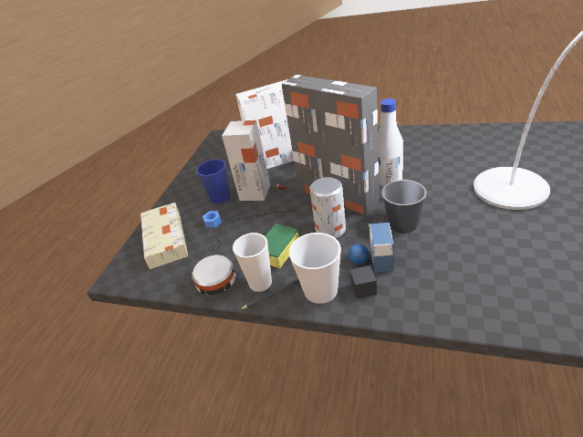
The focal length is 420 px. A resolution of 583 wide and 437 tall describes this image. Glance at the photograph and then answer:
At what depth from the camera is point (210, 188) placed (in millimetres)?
1034

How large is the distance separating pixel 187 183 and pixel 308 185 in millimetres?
364

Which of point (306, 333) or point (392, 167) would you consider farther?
point (306, 333)

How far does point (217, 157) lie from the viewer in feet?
4.129

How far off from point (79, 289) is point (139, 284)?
4.201 ft

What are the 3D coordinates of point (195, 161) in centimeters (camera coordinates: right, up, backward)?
(-29.2, 17.3, -125.7)

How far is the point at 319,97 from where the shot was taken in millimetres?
839

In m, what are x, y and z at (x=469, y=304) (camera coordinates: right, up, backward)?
(0.302, -0.145, -0.738)

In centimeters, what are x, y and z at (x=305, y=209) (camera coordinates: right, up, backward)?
(3.2, 2.2, -100.2)

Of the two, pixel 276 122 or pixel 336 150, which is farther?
pixel 276 122

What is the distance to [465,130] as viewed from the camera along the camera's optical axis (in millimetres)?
1167

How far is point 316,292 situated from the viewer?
75.5 centimetres

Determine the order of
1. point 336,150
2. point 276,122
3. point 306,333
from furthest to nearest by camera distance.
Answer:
point 306,333
point 276,122
point 336,150

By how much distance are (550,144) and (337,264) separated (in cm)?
69.9

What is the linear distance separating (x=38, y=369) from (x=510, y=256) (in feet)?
5.647

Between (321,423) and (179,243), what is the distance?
2.625ft

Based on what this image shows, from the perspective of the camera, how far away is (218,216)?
99.5 cm

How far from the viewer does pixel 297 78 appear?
0.899 m

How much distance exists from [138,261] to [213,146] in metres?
0.508

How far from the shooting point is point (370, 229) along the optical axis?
31.92 inches

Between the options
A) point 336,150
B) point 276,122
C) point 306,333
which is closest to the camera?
point 336,150

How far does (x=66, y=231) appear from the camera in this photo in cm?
233.7
